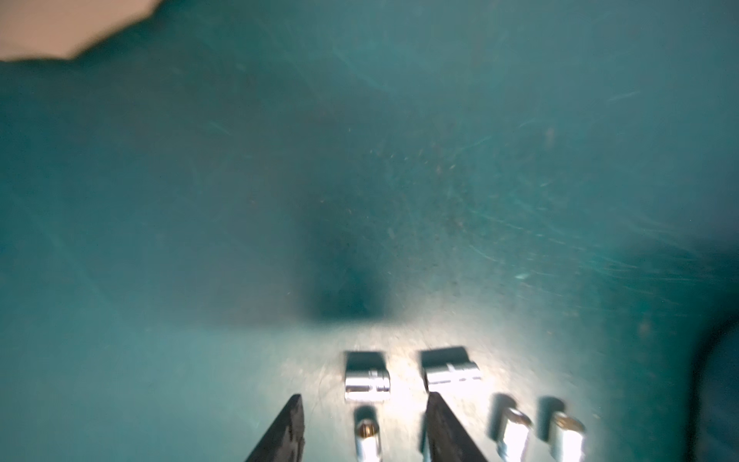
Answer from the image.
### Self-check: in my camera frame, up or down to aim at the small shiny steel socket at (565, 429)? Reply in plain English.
To aim directly at the small shiny steel socket at (565, 429), the end effector must shift, in its own camera frame, down.

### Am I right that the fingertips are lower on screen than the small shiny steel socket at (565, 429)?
No.

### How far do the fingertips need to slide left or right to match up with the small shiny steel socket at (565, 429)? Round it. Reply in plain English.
To be in line with the small shiny steel socket at (565, 429), the fingertips should slide 0.10 metres to the right.

